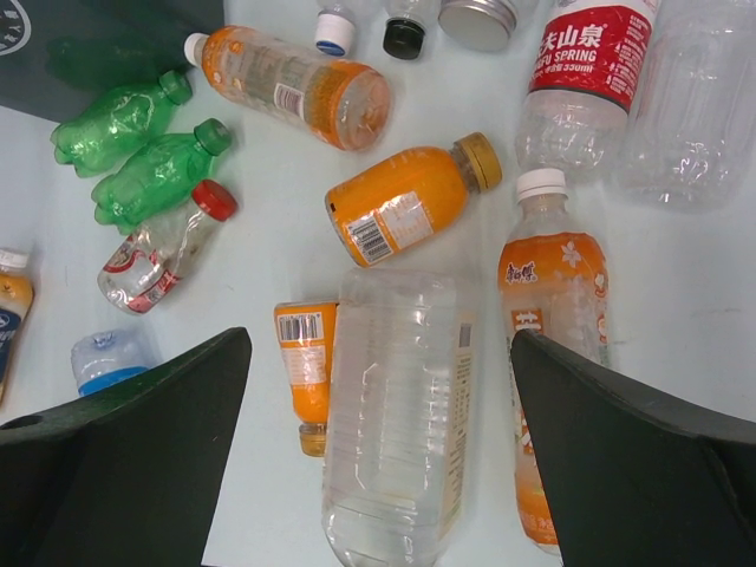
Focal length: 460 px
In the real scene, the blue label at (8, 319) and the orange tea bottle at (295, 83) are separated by nineteen inches, point to point.
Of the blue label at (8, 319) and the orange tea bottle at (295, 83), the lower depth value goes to the orange tea bottle.
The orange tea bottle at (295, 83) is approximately two inches in width.
